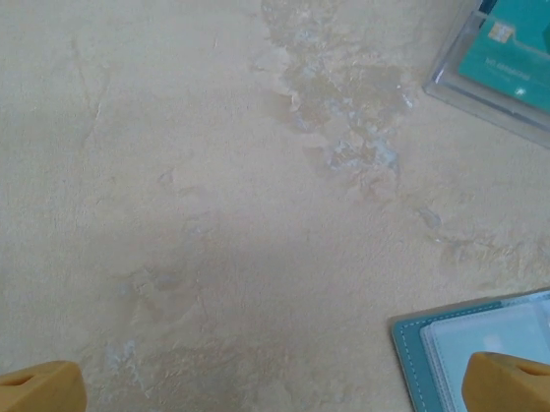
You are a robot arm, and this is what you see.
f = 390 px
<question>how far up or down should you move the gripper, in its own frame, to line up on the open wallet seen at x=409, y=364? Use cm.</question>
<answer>Down: 6.3 centimetres.</answer>
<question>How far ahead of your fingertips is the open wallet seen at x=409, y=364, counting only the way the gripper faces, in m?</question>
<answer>0.066 metres.</answer>
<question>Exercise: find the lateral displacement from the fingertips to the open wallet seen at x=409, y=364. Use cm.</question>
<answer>Right: 6.6 centimetres.</answer>
